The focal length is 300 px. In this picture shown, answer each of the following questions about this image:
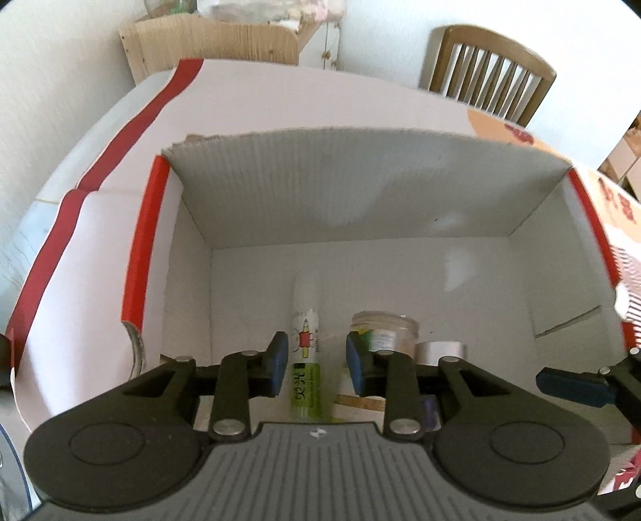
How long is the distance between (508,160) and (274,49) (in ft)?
1.26

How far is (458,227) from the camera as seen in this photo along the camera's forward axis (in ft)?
0.75

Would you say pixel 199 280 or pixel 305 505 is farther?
pixel 199 280

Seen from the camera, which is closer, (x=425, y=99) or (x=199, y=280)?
(x=199, y=280)

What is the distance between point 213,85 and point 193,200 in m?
0.28

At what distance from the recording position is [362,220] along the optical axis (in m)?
0.21

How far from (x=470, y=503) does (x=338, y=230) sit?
0.20m

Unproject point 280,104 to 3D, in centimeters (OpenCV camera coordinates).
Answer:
(-4.5, -19.5, 32.2)

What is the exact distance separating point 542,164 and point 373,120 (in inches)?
8.17

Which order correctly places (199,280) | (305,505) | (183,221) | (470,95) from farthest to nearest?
(470,95)
(199,280)
(183,221)
(305,505)

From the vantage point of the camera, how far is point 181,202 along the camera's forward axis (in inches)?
6.29

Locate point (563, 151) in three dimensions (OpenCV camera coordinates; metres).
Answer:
(1.046, -0.492, 0.883)

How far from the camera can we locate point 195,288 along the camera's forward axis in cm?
17.7

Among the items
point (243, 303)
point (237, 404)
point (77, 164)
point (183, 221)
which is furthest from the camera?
point (77, 164)

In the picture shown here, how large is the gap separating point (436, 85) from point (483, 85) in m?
0.20

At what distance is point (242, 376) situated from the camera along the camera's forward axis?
0.08 meters

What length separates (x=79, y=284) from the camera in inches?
8.34

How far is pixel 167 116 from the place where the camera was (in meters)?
0.32

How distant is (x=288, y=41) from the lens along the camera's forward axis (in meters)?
0.35

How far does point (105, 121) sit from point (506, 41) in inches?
42.36

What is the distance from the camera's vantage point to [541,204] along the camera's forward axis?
0.20m

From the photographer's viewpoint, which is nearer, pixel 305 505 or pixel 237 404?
pixel 305 505

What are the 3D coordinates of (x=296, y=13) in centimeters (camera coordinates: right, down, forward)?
(-4.0, -47.4, 41.3)
